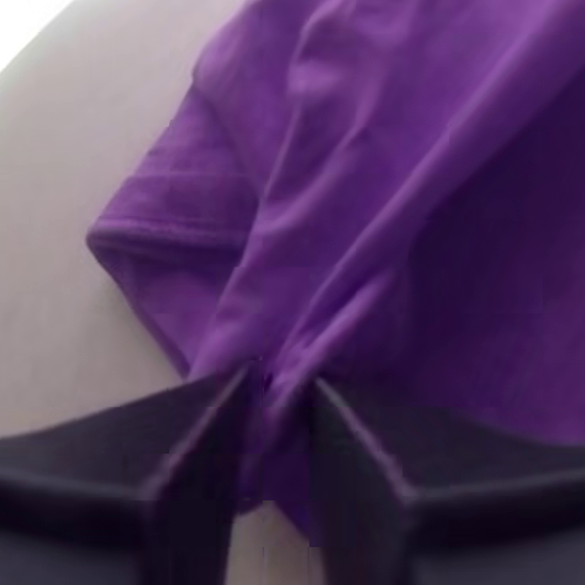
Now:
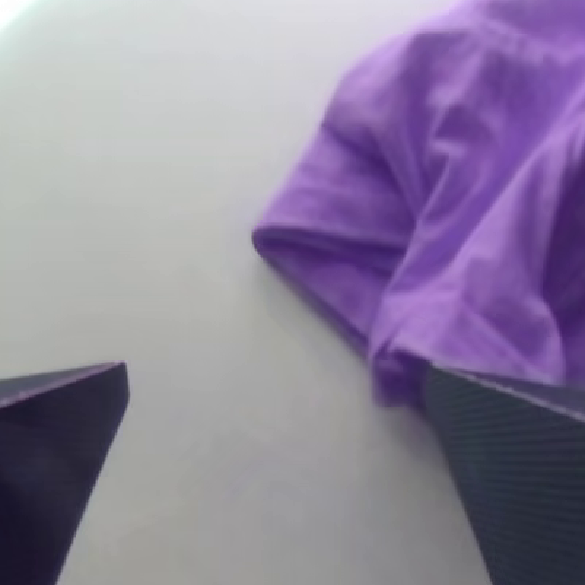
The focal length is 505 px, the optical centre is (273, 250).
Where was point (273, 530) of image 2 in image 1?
out of view
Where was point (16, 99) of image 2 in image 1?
[0, 145]
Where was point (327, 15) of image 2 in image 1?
hidden
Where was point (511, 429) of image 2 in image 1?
on the gripper
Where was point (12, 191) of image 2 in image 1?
out of view
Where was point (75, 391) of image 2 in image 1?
on the gripper
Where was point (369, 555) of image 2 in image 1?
out of view
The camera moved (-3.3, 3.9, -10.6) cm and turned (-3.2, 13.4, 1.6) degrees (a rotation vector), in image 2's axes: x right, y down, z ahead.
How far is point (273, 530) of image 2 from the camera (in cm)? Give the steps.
Same point in image 1: out of view, so can't triangulate
Estimated depth ≈ 20.2 cm
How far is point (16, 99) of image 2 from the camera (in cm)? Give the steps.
Same point in image 1: (0, 145)
Lens distortion: too large to triangulate
Estimated depth ≈ 31.8 cm
